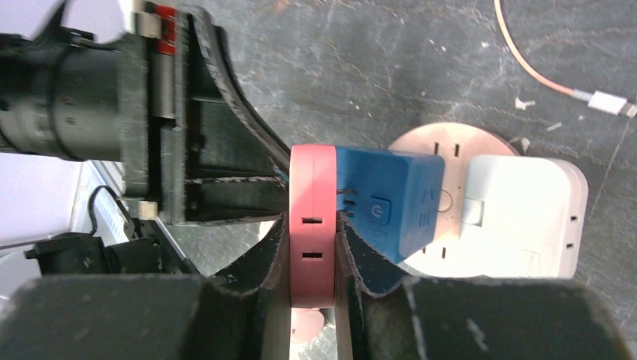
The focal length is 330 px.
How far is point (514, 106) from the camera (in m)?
0.205
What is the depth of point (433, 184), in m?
0.189
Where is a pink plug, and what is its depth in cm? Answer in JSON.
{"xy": [312, 226], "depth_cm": 11.4}
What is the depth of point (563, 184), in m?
0.142
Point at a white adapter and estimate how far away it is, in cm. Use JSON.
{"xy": [522, 214], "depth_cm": 15.6}
